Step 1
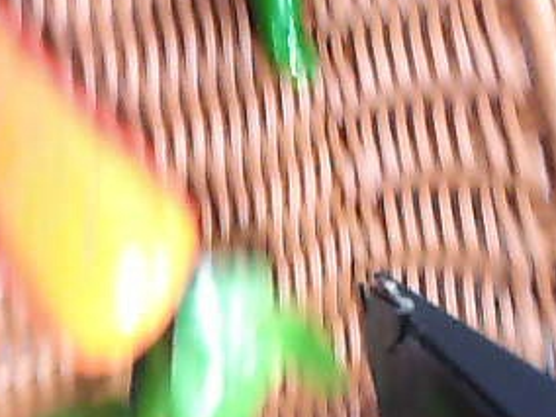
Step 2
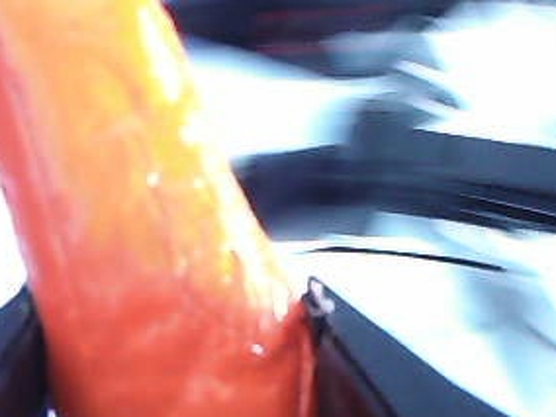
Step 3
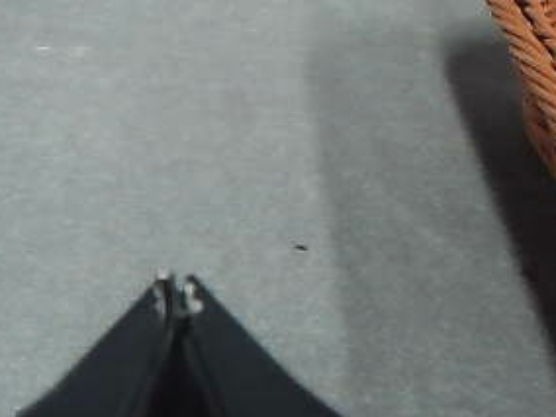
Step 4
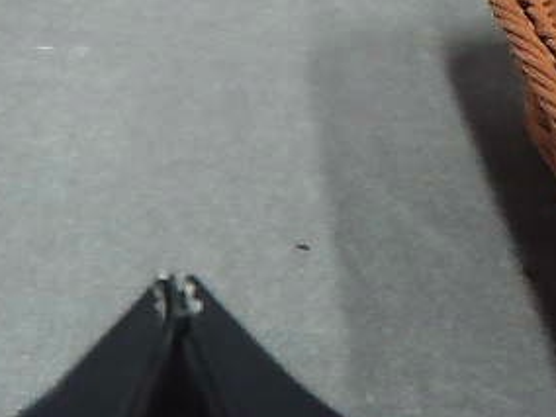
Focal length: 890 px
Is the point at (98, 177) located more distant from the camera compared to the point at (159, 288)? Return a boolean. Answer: True
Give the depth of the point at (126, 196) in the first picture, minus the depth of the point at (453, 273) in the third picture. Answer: -13.1 cm
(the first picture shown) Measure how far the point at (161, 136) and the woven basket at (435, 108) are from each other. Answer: 6.7 cm
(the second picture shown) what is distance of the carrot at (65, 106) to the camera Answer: 11.1 cm
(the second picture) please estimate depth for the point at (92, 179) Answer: 11.0 cm
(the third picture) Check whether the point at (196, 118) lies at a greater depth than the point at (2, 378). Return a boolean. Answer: True
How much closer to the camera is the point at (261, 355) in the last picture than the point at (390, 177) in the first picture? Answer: 12.4 cm
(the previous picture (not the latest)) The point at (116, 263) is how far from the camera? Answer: 29.3 cm
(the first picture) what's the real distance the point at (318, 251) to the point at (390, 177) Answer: 2.7 cm
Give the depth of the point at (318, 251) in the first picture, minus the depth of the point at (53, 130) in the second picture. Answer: 12.7 cm
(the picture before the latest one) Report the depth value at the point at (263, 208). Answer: 32.2 cm
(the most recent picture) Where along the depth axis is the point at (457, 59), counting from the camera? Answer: 41.1 cm
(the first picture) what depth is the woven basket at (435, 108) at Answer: 21.9 cm
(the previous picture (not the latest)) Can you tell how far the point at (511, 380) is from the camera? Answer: 27.3 cm
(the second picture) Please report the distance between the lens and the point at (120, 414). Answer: 11.1 cm
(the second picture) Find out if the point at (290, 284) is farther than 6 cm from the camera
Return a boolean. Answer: True
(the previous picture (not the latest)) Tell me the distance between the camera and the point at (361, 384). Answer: 26.6 cm
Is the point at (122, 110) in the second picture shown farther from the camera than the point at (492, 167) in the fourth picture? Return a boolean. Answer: False
